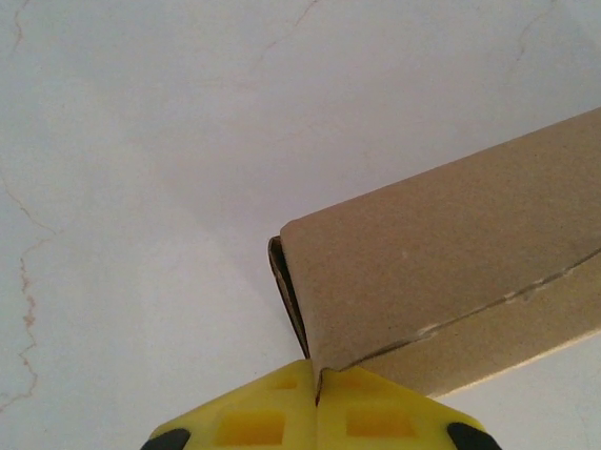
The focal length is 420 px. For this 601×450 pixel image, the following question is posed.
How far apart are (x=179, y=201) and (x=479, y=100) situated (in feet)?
0.727

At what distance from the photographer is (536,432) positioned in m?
0.236

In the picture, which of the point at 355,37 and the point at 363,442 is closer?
the point at 363,442

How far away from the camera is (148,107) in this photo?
29.7 cm

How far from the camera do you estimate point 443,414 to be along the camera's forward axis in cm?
6.6

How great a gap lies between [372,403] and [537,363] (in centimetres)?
22.6

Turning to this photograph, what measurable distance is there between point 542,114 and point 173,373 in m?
0.303

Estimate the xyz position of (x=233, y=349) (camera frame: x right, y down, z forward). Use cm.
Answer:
(-4.1, 7.6, 25.3)

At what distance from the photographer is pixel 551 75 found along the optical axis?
0.970ft

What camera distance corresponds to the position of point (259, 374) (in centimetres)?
24.9

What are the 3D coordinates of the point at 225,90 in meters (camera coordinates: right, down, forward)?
(-0.053, -0.096, 0.299)

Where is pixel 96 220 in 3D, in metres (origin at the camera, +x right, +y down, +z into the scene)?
(-0.135, -0.003, 0.276)

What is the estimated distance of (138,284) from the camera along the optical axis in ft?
0.868

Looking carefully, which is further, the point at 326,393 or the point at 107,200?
the point at 107,200

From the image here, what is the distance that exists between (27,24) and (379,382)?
0.373m

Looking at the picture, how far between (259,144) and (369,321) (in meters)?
0.219

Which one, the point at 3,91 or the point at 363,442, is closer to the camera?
the point at 363,442

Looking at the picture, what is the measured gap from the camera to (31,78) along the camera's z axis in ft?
1.002

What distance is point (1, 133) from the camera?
0.967 feet

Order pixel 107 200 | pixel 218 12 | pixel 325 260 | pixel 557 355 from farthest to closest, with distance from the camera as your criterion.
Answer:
1. pixel 218 12
2. pixel 107 200
3. pixel 557 355
4. pixel 325 260

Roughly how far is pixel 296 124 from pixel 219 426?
0.248 m

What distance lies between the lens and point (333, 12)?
0.314 m

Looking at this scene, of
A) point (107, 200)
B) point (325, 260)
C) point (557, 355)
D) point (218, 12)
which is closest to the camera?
point (325, 260)
